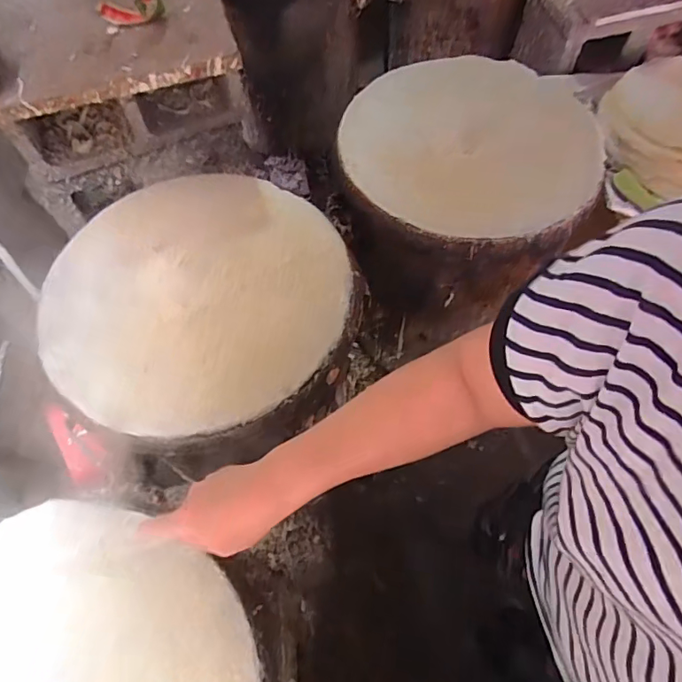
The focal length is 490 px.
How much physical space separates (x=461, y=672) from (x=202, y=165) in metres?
1.210

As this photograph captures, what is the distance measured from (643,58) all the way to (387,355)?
88.7cm

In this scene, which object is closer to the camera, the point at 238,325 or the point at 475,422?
the point at 475,422

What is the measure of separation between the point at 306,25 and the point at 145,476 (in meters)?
1.063

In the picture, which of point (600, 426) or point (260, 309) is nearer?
point (600, 426)

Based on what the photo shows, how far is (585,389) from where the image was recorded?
28.3 cm

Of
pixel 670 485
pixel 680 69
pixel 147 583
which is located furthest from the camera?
pixel 680 69

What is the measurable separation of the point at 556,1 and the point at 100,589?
1.287 meters

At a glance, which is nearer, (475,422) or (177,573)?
(475,422)

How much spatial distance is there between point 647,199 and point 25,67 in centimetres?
98.8

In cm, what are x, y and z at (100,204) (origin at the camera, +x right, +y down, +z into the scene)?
(-51.0, -29.0, 104.5)

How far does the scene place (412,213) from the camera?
2.157 feet

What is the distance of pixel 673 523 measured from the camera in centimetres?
24.4

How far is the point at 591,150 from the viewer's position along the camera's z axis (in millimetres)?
744

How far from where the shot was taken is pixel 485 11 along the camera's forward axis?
114.3cm

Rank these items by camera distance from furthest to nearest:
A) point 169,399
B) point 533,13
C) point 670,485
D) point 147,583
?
point 533,13, point 169,399, point 147,583, point 670,485

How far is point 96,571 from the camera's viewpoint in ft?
1.498

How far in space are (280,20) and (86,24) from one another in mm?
555

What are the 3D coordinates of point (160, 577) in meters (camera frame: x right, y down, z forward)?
(-0.167, 0.219, 0.456)

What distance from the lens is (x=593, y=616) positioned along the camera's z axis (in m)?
0.340

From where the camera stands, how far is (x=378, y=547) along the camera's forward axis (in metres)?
1.181

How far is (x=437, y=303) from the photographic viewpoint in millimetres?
789

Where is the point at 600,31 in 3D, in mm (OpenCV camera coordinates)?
(525, -627, 998)
